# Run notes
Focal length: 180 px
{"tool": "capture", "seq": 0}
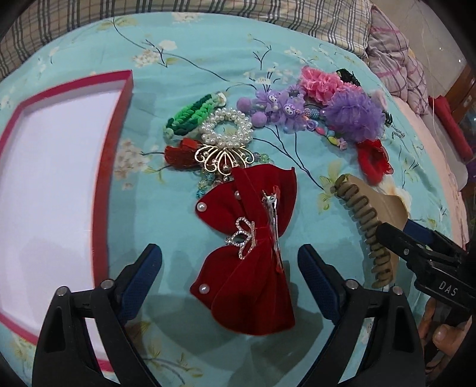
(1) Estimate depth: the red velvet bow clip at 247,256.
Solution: 107 millimeters
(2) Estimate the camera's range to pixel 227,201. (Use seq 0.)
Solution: 142 millimeters
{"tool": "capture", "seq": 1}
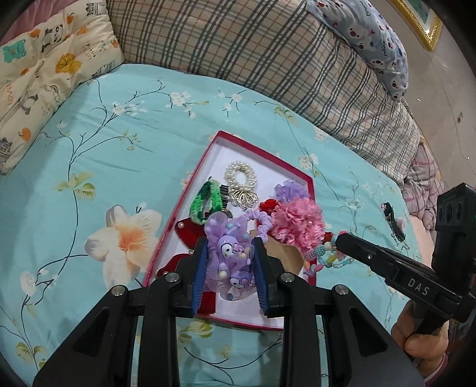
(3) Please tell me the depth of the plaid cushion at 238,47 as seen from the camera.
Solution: 334 millimeters
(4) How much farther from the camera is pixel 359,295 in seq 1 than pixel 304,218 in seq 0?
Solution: 95 millimeters
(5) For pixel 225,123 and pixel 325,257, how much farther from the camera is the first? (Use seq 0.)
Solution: 53 millimeters
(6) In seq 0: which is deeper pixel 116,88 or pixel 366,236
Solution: pixel 116,88
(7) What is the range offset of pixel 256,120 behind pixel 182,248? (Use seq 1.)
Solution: 175 millimeters
